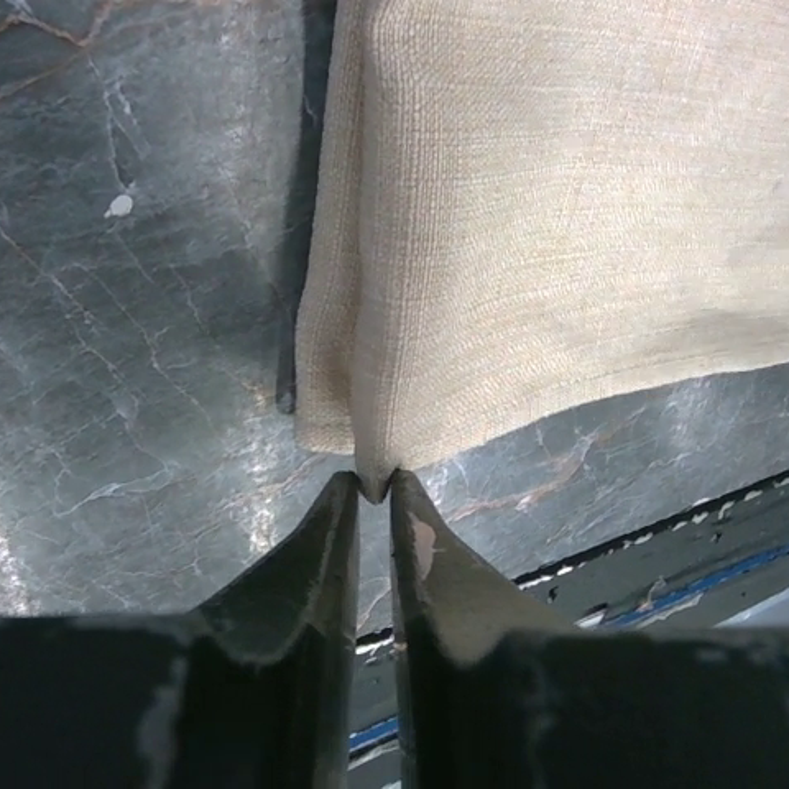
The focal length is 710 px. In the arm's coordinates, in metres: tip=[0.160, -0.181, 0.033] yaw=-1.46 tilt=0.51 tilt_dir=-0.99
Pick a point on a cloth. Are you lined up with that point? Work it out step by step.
Cloth: at (658, 193)
Going straight down, the gripper lands at: (351, 456)
Offset right in the picture: about 0.087 m
Offset up in the picture: about 0.041 m
Picture right, in the arm's axes = (cos(yaw), sin(yaw)) = (cos(-1.46), sin(-1.46)) = (0.111, -0.994)
Picture up, in the arm's axes = (-sin(yaw), cos(yaw)) = (0.994, 0.111)
Move = offset right * picture right + offset up * picture up = 0.087 * (0.111, -0.994) + 0.041 * (0.994, 0.111) = (0.050, -0.082) m
Target = tip + move = (0.160, -0.181) + (0.050, -0.082) = (0.210, -0.263) m
Distance to move = sqrt(0.050^2 + (-0.082)^2) = 0.096 m
Lined up (within 0.02 m)? 0.096 >= 0.02, so no
